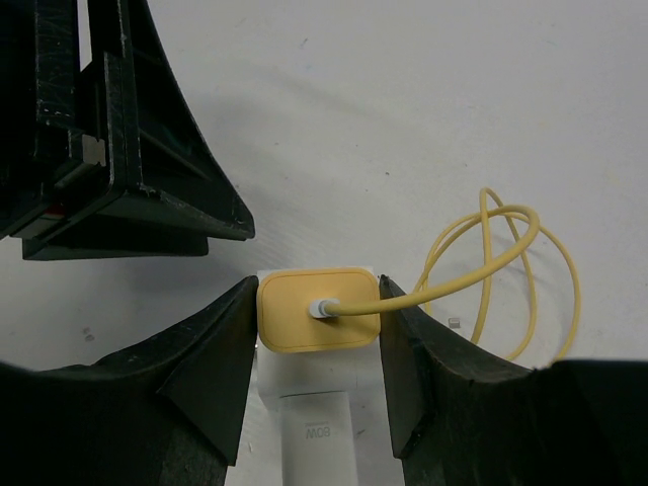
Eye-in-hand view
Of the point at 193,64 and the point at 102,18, the point at 102,18 is higher.
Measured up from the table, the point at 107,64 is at 146 mm.
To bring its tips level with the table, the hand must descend 95 mm.
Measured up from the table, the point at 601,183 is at 0 mm.
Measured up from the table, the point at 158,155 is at 114 mm.
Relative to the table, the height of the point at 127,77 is 140 mm.
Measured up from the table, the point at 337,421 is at 68 mm.
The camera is 236 mm above the table.
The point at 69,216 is 118 mm above the table.
